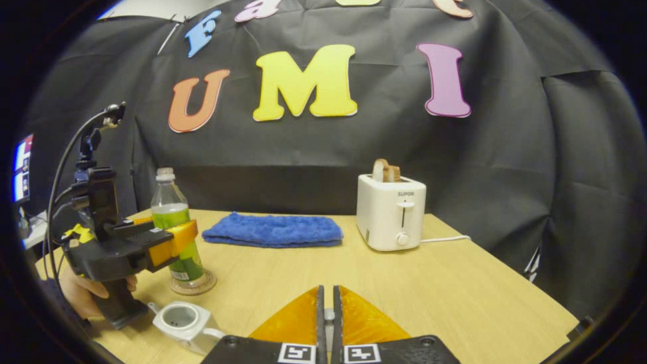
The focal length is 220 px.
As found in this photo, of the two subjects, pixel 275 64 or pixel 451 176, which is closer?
pixel 451 176

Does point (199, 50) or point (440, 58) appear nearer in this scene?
point (440, 58)

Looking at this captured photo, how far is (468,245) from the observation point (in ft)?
1.31

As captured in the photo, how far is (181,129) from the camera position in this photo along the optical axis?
712 millimetres

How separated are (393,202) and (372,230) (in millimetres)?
84

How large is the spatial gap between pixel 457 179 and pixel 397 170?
0.857ft

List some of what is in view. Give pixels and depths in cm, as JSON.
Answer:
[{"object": "coaster", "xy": [194, 286], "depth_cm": 26.1}]

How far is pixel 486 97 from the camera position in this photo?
1.594 ft

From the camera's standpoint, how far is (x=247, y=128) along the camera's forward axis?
0.68 meters

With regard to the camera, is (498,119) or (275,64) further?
(275,64)

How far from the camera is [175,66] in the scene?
730 mm

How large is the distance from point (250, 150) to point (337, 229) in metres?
0.42

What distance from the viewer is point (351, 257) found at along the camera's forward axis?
405 mm

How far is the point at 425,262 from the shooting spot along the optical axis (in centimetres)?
35.7

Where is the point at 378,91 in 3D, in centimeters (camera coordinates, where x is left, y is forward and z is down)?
(-16.5, 59.1, -31.7)

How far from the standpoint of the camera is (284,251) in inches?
17.27

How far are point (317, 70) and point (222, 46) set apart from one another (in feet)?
1.65

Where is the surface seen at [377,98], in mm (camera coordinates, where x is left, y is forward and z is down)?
(-162, 594, -291)
